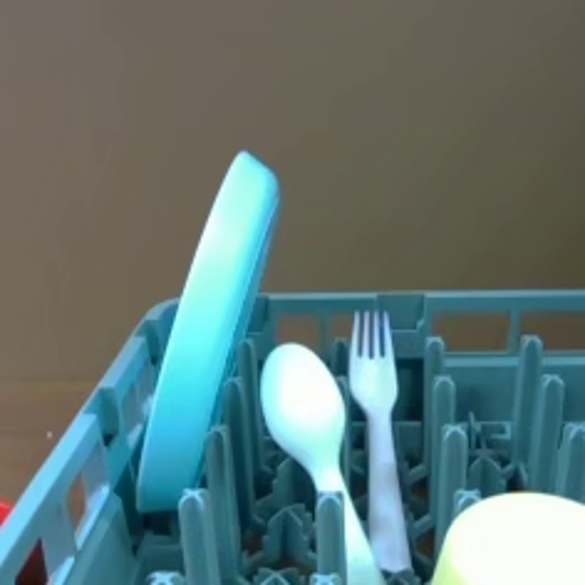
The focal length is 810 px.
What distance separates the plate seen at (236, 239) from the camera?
12.8 inches
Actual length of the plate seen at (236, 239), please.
6.2 inches
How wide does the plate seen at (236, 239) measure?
1.0 inches
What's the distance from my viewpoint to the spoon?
13.1 inches
